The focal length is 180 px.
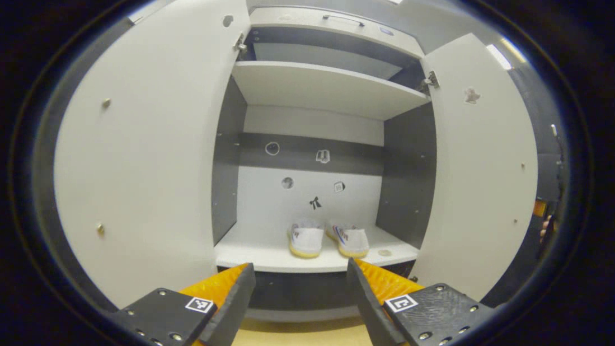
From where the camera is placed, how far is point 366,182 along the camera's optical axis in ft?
2.003

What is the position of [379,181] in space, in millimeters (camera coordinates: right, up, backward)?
(262, -33, -615)

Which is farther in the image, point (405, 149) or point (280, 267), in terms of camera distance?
point (405, 149)

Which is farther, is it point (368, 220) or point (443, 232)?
point (368, 220)

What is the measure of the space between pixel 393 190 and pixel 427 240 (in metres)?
0.231

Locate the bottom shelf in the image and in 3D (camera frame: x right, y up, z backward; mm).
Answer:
(256, 253), at (-116, -211, -362)

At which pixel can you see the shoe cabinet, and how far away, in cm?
(328,90), 40.8 cm

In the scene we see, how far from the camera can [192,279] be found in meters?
0.195

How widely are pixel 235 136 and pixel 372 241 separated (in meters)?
0.535

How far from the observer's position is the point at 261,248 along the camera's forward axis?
388 mm

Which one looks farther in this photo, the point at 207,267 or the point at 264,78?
the point at 264,78

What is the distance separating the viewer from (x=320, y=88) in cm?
40.1

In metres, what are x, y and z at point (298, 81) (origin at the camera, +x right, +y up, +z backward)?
(-0.019, 0.243, -0.368)

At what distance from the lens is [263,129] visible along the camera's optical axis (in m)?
0.564

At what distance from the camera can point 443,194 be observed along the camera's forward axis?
12.77 inches

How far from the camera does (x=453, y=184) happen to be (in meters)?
0.295

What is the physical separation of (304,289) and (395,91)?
0.701 meters

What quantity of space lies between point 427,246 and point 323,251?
0.899ft

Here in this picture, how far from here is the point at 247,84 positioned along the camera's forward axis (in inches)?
15.18
